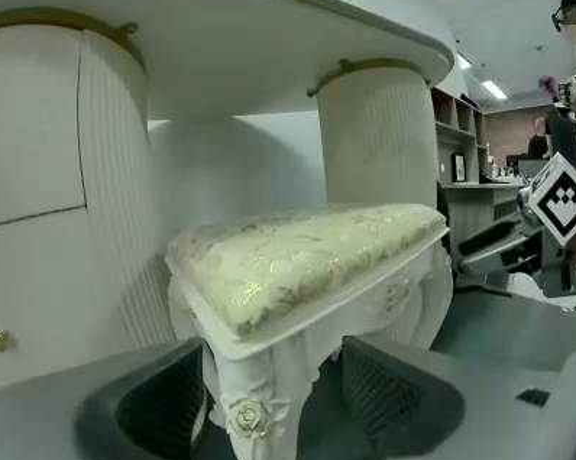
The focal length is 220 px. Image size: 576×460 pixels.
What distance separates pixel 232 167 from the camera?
70.5 cm

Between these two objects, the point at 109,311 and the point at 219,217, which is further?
the point at 219,217

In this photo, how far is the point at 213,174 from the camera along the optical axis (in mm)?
683

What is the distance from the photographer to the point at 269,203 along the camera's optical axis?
2.569 ft

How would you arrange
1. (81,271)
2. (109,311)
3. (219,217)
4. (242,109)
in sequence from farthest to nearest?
1. (219,217)
2. (242,109)
3. (109,311)
4. (81,271)

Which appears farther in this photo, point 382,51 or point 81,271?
point 382,51

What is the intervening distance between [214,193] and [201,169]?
8.7cm

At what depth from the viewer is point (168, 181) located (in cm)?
62.7

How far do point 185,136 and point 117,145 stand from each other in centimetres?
45.3

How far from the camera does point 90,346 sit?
182 millimetres

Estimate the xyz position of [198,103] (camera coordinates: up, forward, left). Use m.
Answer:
(0.334, 0.499, 0.228)

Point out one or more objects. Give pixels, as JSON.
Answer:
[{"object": "carved leg", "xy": [262, 446]}]

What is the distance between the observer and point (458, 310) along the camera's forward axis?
632 millimetres

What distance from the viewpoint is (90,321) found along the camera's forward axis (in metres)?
0.185

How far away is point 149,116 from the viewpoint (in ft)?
1.666

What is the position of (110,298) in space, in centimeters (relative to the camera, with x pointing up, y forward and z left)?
(-8.4, 21.2, 21.6)

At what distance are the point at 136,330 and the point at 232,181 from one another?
560 millimetres

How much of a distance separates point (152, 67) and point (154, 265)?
349 millimetres
